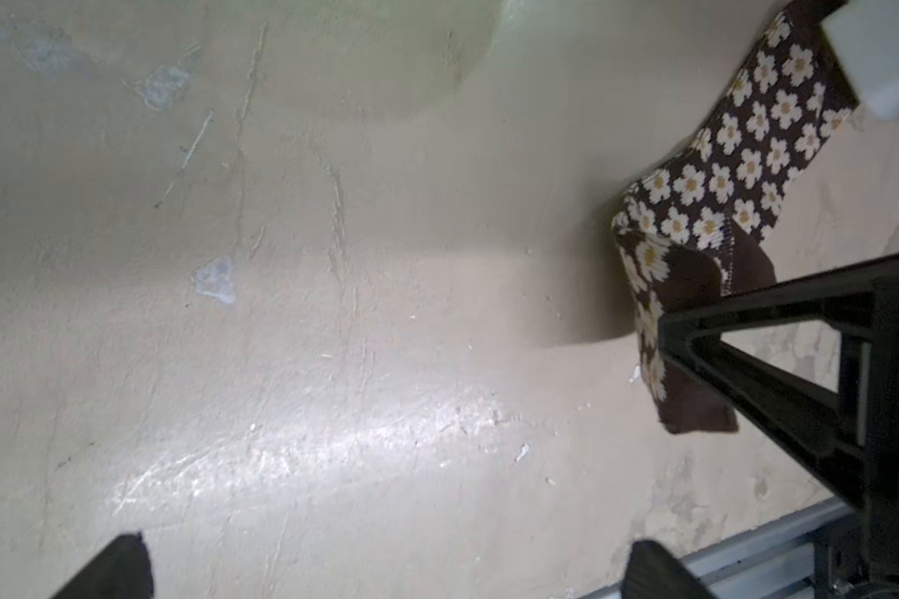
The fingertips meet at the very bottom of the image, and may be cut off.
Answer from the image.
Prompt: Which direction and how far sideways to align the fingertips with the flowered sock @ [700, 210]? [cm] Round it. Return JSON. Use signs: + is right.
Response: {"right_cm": 17}

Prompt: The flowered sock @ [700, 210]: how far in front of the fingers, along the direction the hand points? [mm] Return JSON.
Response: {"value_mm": 218}

